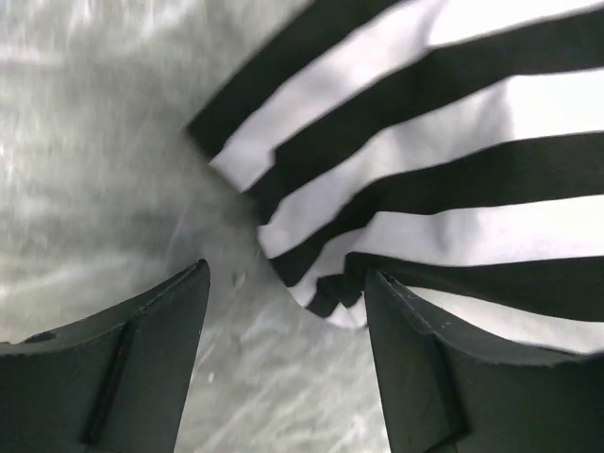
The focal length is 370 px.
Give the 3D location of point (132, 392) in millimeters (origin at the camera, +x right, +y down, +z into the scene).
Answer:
(-38, 37, 84)

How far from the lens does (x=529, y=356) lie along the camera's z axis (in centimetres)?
6.3

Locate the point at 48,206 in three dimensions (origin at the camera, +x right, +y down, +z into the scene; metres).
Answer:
(-0.081, -0.007, 0.117)

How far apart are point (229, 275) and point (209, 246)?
0.058ft

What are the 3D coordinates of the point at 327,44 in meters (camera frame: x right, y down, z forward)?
(0.009, -0.062, 0.123)

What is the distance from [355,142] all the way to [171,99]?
6.3 cm

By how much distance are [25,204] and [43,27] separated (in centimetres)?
5.2

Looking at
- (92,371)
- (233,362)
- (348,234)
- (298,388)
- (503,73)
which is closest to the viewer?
(92,371)

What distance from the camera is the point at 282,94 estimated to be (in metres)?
0.127

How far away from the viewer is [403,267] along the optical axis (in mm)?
136

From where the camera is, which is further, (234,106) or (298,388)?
(298,388)

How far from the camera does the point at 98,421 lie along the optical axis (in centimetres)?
7.0

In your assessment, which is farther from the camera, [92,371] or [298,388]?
[298,388]

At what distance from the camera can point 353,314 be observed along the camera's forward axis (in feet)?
0.558

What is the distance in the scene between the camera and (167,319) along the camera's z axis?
0.103 m

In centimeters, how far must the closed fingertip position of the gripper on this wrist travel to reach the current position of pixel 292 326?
5.2

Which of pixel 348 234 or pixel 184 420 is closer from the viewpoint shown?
pixel 348 234

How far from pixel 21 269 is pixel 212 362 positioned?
3.58 inches

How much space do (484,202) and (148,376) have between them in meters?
0.112

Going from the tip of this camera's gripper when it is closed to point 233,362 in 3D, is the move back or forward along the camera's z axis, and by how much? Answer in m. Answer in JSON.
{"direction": "forward", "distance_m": 0.034}

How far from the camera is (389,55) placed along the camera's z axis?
121 millimetres

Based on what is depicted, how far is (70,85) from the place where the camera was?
106 millimetres

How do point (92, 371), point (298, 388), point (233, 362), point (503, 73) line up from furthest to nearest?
point (298, 388)
point (233, 362)
point (503, 73)
point (92, 371)

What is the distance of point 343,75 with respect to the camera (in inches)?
4.86

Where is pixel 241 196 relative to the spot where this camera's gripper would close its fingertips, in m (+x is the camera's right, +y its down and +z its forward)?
(-0.018, -0.030, -0.004)

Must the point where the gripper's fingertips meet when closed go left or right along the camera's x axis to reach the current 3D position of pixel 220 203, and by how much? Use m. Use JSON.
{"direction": "left", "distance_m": 0.025}

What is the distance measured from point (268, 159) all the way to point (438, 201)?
0.202 feet
